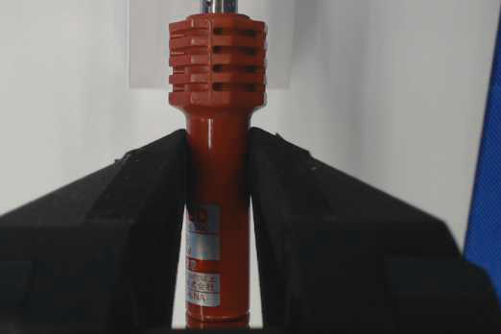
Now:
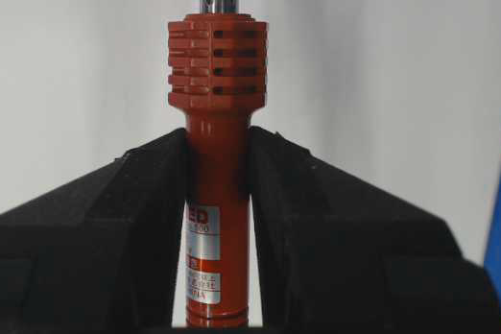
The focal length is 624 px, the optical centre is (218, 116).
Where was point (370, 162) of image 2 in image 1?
hidden
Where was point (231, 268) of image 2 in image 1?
moved
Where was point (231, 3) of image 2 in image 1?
on the gripper
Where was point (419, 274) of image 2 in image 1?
on the gripper
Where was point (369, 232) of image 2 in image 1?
on the gripper
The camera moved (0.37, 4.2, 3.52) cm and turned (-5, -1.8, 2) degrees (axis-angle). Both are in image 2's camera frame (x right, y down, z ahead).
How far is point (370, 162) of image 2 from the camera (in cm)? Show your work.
In image 1: hidden, so can't triangulate
Estimated depth ≈ 24.8 cm
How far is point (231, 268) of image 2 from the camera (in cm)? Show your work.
In image 1: it moved, so can't triangulate
Estimated depth ≈ 15.4 cm
